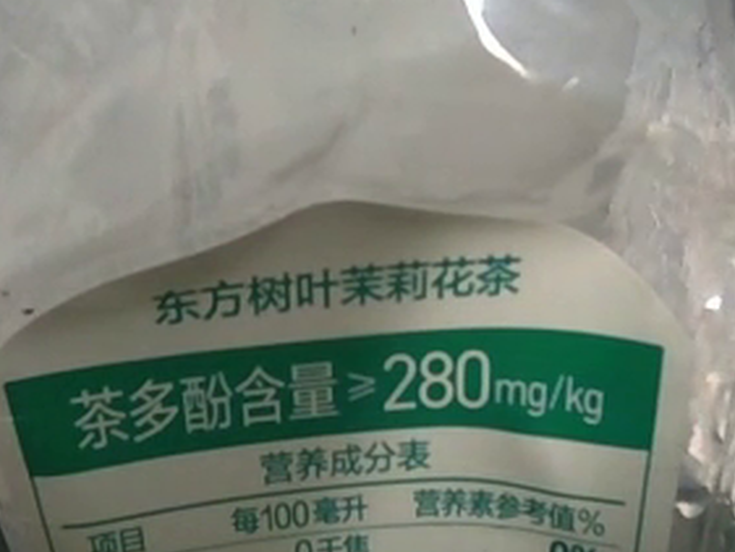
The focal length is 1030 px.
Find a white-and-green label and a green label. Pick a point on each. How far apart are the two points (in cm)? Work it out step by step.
White-and-green label: pixel (351, 459), depth ≈ 6.5 cm
Green label: pixel (568, 385), depth ≈ 6.3 cm
Gap across the image ≈ 1.4 cm
Depth gap = 6.5 - 6.3 = 0.2 cm
Total distance = sqrt(gap across the image^2 + depth gap^2) = sqrt(1.4^2 + 0.2^2) = 1.4 cm
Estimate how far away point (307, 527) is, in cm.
6.7
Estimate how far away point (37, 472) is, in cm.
6.4
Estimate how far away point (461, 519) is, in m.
0.067
